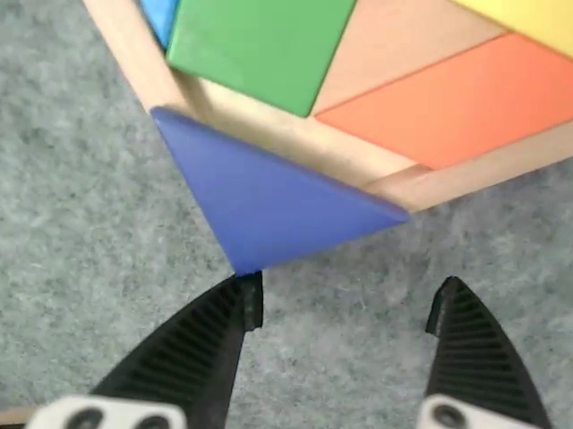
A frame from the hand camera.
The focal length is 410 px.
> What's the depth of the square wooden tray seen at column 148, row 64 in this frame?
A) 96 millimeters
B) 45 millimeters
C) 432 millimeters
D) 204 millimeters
A)
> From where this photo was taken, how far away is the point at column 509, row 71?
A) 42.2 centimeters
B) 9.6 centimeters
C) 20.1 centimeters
B)
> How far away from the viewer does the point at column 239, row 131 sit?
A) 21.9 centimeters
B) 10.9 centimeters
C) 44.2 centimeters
B)
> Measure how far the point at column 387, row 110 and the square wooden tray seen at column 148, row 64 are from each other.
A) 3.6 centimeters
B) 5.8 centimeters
B)
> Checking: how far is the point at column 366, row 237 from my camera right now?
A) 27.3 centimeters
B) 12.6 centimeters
B)
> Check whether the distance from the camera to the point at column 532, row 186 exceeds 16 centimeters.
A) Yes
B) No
B)
